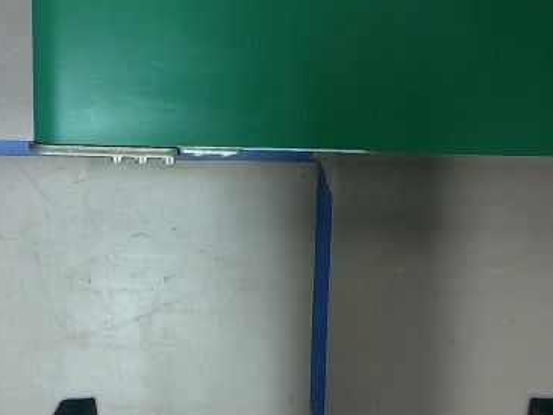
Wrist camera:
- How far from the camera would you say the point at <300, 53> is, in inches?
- around 14.5 in
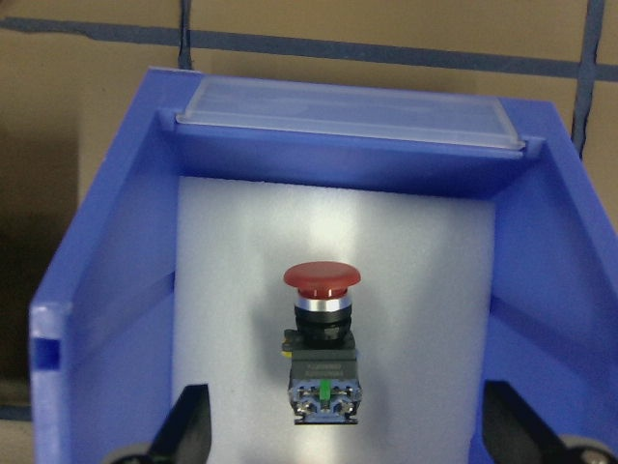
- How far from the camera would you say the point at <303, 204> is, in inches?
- around 9.6 in
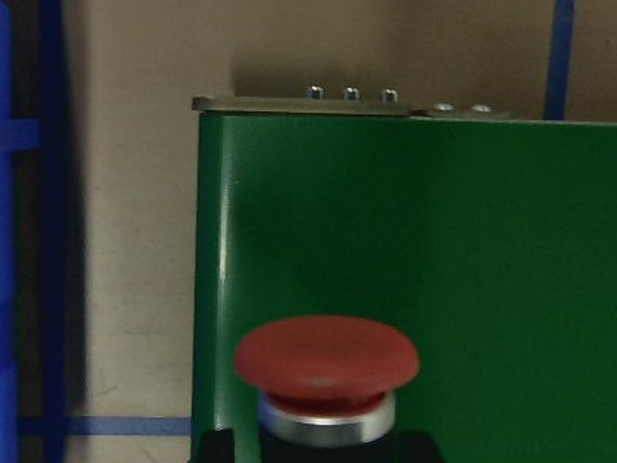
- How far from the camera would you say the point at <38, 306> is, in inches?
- around 13.1 in
